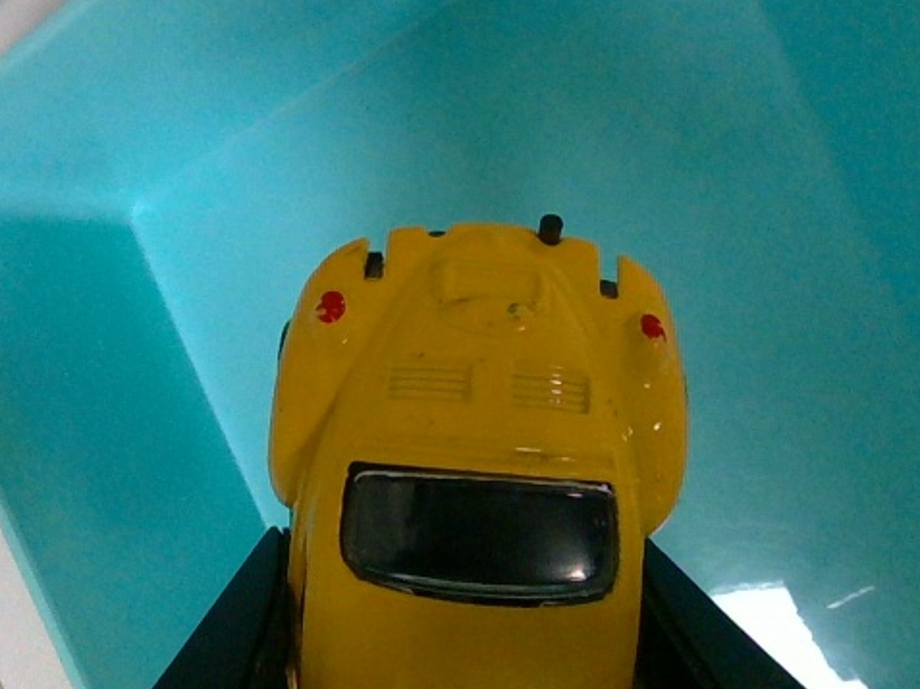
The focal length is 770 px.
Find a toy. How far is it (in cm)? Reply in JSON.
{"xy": [473, 535], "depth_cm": 7.2}
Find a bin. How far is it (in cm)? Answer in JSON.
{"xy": [0, 381], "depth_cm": 23.2}
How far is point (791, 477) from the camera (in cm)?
23.5
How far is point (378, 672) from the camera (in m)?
0.073
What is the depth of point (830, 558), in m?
0.235
